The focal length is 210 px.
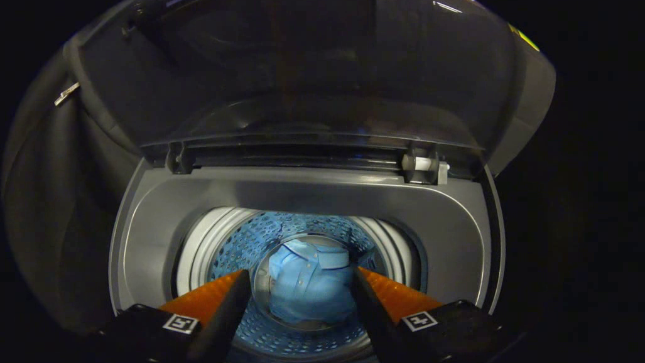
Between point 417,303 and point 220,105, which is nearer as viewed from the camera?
point 417,303

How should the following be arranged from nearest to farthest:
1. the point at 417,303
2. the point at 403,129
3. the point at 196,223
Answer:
the point at 417,303
the point at 403,129
the point at 196,223

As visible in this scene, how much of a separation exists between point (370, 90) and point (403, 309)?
0.510 feet

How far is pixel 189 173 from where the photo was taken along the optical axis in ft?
0.561

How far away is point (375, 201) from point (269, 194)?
9.3cm

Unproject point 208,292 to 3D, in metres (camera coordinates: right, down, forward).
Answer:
(-0.070, 0.079, 0.095)

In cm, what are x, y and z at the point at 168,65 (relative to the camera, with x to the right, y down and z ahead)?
(-11.0, -10.6, 9.6)

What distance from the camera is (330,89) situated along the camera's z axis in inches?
5.11

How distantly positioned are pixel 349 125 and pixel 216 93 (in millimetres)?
105

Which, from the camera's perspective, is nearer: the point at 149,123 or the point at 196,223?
the point at 149,123

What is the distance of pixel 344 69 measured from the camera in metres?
0.115

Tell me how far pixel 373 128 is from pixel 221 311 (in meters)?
0.172

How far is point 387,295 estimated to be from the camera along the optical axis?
0.339 ft

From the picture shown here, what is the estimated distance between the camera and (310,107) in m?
0.143

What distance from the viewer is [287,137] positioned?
163mm

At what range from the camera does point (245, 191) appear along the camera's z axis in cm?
17.9

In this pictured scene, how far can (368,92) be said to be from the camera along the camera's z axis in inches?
5.02

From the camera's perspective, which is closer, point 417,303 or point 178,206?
point 417,303

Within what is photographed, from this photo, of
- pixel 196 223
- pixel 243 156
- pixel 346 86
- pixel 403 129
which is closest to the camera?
pixel 346 86

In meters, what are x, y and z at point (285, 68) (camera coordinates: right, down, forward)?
(-0.022, -0.086, 0.115)

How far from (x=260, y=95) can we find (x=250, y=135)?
0.045 m

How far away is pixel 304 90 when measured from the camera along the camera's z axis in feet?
0.430

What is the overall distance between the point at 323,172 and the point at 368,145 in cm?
4.4
